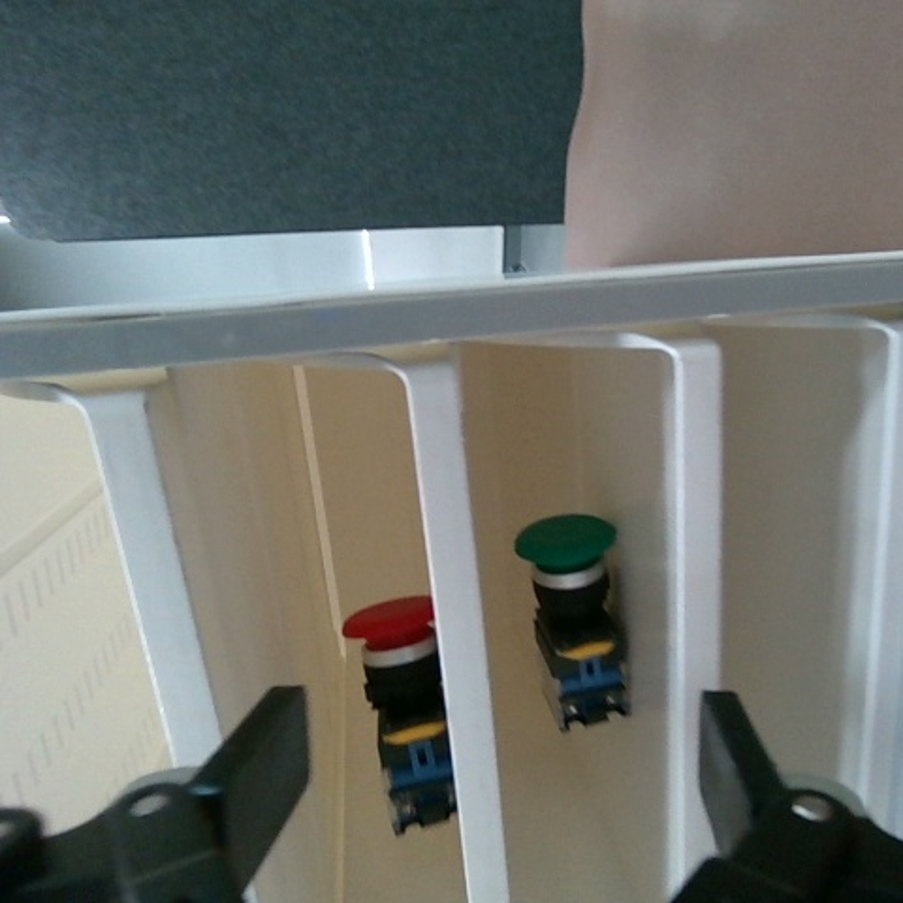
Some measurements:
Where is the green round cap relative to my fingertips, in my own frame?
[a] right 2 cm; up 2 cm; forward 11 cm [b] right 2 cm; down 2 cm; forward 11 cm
a
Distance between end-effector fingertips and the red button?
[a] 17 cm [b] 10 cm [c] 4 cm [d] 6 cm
b
